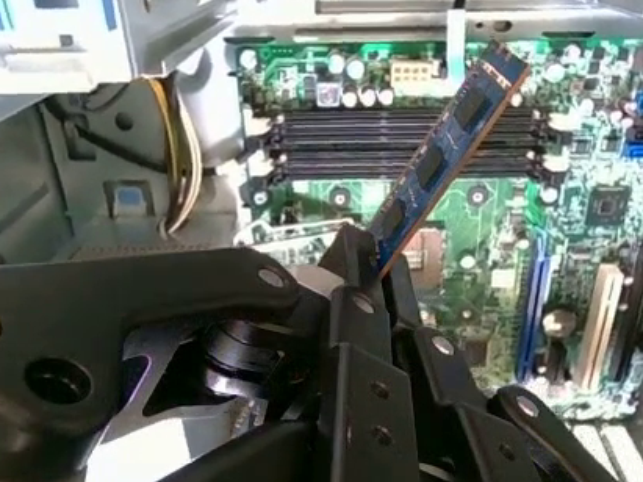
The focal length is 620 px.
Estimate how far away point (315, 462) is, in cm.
8.0
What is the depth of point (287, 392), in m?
0.11
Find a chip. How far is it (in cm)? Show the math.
Position in the image: (609, 201)
Edge pixels: (607, 187), (607, 226)
Apparent size = 226 - 187 = 39 px
True size ≈ 2.2 cm
Depth = focal length * true size / apparent size = 620 * 2.2 / 39 = 35.0 cm
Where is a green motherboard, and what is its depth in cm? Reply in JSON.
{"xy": [542, 260], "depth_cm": 34.6}
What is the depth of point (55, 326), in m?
0.08
